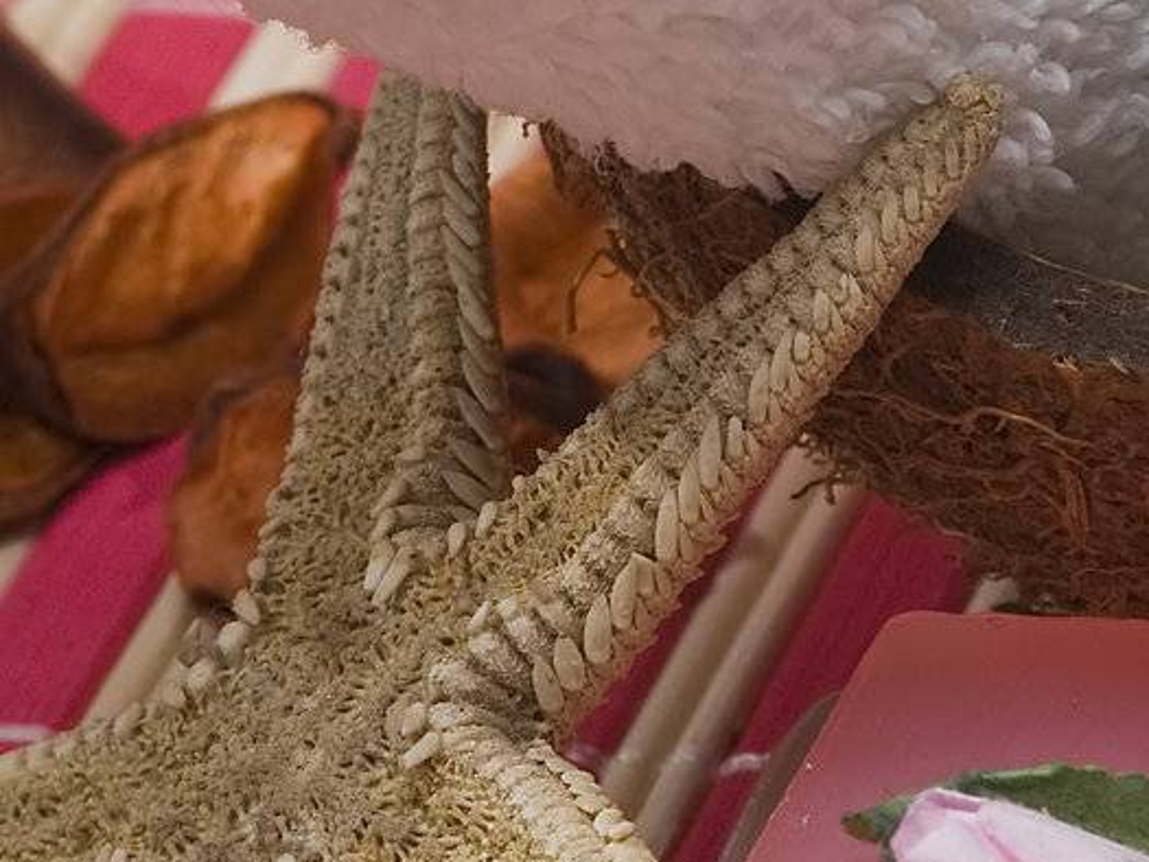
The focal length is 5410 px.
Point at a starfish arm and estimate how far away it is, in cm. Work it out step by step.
Pixel: (705, 429)
Edge pixels: (482, 694), (985, 92)
Apparent size = sqrt((985 - 482)**2 + (694 - 92)**2) = 784 px
Physical size ~ 4.0 cm
Depth = focal length * physical size / apparent size = 5410 * 4.0 / 784 = 27.6 cm
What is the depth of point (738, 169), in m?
0.28
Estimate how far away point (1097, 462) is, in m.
0.28
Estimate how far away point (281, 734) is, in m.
0.28
